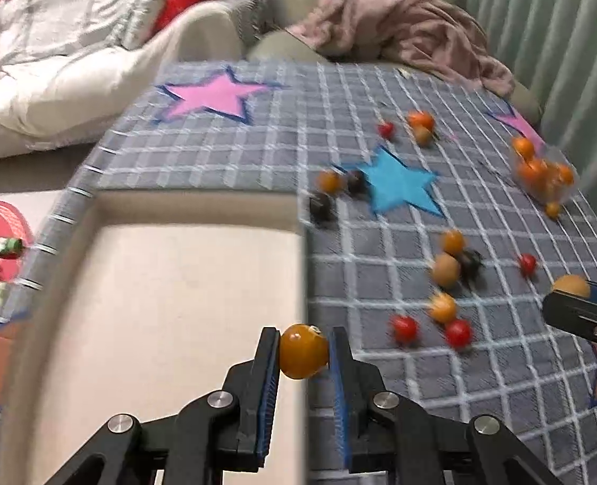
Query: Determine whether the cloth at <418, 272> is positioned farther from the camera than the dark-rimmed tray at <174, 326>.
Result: yes
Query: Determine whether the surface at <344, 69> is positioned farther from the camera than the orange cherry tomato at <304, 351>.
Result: yes
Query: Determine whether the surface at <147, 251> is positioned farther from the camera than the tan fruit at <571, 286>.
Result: yes
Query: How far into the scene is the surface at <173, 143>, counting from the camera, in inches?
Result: 15.2
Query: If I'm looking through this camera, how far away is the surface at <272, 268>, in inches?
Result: 10.5
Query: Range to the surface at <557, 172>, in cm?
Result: 33.6
